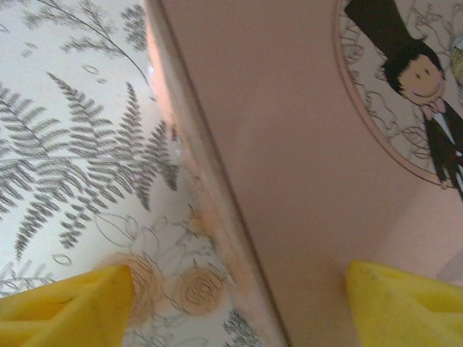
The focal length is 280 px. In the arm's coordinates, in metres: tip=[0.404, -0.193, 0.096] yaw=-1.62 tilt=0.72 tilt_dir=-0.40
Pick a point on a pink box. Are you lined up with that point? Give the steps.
Pink box: pixel (289, 165)
Spot straight below the gripper: (239, 276)
Error right in the image ≈ 0.015 m
Error up in the image ≈ 0.037 m
Image right, in the arm's axes = (cos(yaw), sin(yaw)) = (cos(-1.62), sin(-1.62)) = (-0.049, -0.999)
Image up, in the arm's axes = (-sin(yaw), cos(yaw)) = (0.999, -0.049)
Move = error right × image right + error up × image up = 0.015 × (-0.049, -0.999) + 0.037 × (0.999, -0.049) = (0.036, -0.017) m
New position = tip + move = (0.404, -0.193) + (0.036, -0.017) = (0.440, -0.210) m
Length of the move = √(0.036² + (-0.017)²) = 0.040 m
Lined up (within 0.02 m)? 0.040 ≥ 0.02, so no
